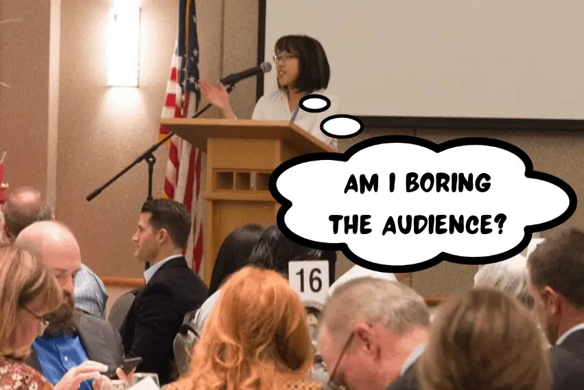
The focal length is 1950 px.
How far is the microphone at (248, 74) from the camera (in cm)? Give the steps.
Edge pixels: (220, 82), (271, 64)
Actual size across the view ≈ 30.7 cm
Size in the image = √((271 - 220)² + (82 - 64)²) = 54 px
Distance from the camera = focal length × actual size / size in the image = 1950 × 30.7 / 54 = 1108.6 cm
